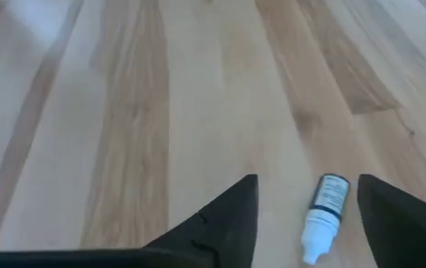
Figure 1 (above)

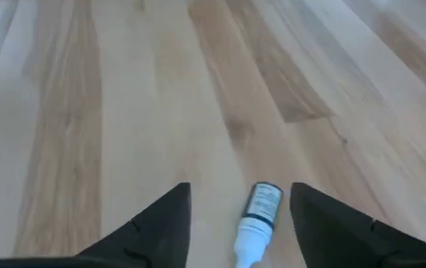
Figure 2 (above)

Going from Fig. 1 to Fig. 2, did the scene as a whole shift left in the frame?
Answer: yes
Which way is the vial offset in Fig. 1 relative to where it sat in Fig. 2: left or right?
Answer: right
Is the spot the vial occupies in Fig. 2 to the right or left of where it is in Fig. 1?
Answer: left
